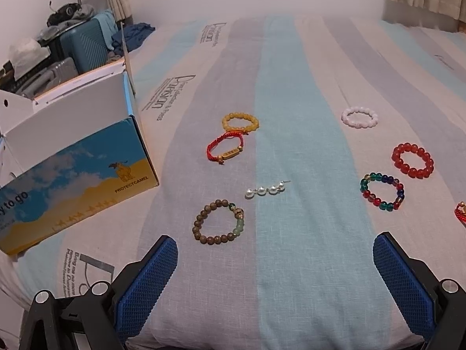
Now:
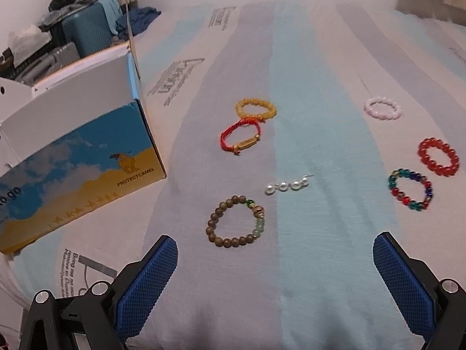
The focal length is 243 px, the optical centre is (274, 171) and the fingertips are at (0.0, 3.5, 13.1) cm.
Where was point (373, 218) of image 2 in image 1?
[345, 219]
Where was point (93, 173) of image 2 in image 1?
[93, 180]
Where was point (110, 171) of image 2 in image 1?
[109, 179]
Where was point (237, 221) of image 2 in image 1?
[221, 222]
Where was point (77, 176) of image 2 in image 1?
[80, 183]
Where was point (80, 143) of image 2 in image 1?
[82, 153]
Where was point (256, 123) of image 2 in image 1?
[239, 135]
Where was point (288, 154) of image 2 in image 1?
[268, 162]
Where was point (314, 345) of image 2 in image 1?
[290, 333]
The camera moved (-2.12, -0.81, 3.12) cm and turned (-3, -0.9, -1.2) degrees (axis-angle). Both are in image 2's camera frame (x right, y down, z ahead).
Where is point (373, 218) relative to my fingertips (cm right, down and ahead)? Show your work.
Same point in image 1: (345, 219)
Lens distortion: too large to triangulate
Estimated depth ≈ 25.3 cm
Right of the camera ≈ 11.0 cm
Down from the camera ≈ 5.3 cm
Offset = (right, down, depth) − fingertips = (11.0, 5.3, 25.3) − (0.0, 3.5, 13.1) = (11.0, 1.8, 12.2) cm
Is that point where the fingertips would close? no
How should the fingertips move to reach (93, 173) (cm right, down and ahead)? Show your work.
Same point in image 1: (93, 180)
Lens distortion: too large to triangulate
Estimated depth ≈ 22.7 cm
Right of the camera ≈ -21.4 cm
Down from the camera ≈ 0.2 cm
Offset = (right, down, depth) − fingertips = (-21.4, 0.2, 22.7) − (0.0, 3.5, 13.1) = (-21.4, -3.3, 9.6) cm
Is that point where the fingertips would close? no
